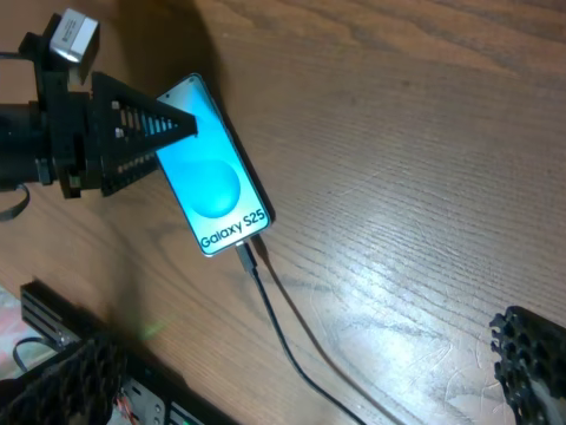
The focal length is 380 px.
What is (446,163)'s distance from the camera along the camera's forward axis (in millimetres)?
244

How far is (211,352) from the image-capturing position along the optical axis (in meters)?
0.40

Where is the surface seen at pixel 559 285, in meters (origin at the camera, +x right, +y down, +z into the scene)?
(0.168, 0.044, 0.226)

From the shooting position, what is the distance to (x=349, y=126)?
27.2 cm

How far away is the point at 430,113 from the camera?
9.54 inches

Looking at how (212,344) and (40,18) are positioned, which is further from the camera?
(40,18)

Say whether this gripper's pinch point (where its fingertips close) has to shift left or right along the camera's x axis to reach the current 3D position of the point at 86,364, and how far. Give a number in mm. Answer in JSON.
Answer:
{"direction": "left", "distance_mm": 46}

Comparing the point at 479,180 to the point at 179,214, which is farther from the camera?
the point at 179,214

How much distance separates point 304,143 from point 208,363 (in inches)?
10.16

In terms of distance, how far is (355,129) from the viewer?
0.27 meters

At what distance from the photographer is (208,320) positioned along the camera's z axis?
0.39 metres

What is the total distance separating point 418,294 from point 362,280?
42 millimetres

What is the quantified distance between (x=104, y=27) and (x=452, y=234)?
1.211 ft

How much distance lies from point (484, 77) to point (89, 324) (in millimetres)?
514

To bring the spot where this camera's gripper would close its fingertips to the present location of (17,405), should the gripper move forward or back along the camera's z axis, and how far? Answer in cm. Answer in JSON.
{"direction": "back", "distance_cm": 2.8}

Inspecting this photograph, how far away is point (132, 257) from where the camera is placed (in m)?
0.43

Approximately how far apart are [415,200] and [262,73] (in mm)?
151

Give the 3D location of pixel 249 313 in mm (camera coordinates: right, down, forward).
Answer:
(-31, 94, 360)

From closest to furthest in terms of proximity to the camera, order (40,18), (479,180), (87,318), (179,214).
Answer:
1. (479,180)
2. (179,214)
3. (40,18)
4. (87,318)

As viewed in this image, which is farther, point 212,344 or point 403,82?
point 212,344

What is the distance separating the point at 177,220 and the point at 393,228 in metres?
0.21

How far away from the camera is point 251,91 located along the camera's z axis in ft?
1.00

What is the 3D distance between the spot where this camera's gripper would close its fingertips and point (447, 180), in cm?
19.2

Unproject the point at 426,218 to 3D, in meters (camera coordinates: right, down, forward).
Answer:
(0.098, 0.004, 0.258)

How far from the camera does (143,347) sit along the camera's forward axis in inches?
18.08

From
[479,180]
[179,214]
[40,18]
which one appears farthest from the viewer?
[40,18]

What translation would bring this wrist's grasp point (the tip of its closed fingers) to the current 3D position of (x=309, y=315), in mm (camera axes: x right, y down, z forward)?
(21, 53, 231)
